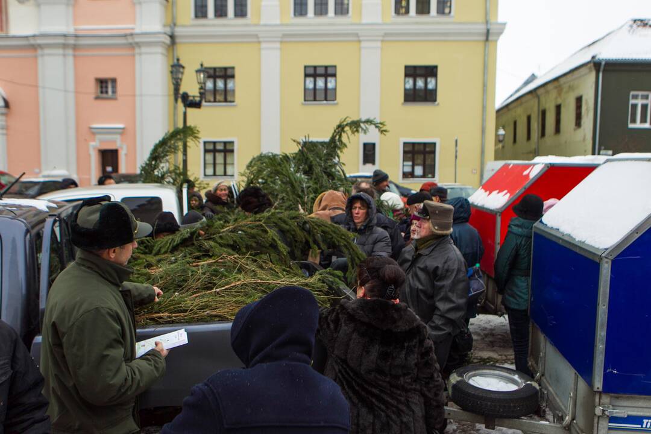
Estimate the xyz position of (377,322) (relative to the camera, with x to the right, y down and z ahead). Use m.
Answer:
(0.26, 0.52, 2.64)

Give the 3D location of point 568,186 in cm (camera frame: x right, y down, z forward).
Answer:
(322, -40, 712)

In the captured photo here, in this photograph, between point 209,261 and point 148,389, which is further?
point 209,261

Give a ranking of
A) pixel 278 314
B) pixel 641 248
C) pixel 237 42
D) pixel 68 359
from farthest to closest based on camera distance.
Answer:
1. pixel 237 42
2. pixel 641 248
3. pixel 68 359
4. pixel 278 314

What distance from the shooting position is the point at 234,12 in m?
25.6

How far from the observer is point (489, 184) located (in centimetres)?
818

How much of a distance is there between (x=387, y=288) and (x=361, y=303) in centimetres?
17

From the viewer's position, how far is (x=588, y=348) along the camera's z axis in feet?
10.1

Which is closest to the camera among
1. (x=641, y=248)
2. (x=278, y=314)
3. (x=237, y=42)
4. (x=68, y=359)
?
(x=278, y=314)

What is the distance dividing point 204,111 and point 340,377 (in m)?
24.7

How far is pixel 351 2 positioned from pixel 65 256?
23889 millimetres

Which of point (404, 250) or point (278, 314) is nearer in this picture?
point (278, 314)

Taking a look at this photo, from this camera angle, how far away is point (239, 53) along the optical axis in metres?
25.6

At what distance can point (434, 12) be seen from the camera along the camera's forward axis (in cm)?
2517

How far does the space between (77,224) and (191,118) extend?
24.4m

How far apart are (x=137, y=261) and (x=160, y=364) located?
1.77m

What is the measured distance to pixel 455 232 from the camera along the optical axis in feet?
19.0

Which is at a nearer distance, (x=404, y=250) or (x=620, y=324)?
(x=620, y=324)

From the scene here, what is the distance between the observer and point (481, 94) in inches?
988

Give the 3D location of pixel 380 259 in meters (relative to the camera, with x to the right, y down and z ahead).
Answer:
(0.30, 0.23, 2.96)

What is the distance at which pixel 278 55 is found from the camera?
25438 millimetres

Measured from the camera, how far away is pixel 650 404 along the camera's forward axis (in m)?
3.03

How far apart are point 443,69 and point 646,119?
36.8ft
